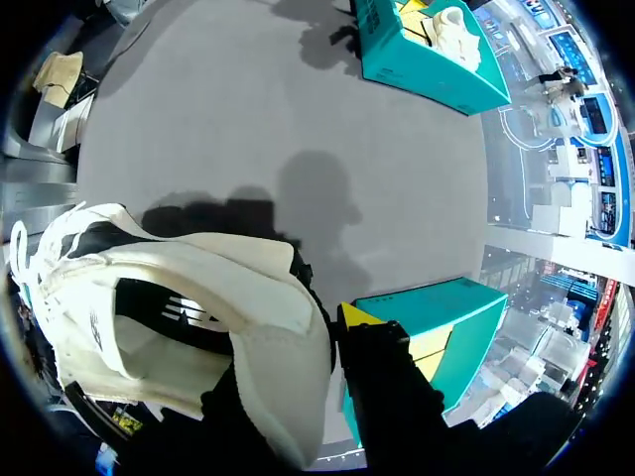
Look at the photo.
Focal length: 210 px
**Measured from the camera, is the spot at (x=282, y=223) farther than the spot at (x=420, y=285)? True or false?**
False.

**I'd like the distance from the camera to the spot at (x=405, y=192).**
35.5 centimeters.

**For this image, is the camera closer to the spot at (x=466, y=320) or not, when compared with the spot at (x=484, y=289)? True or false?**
False.

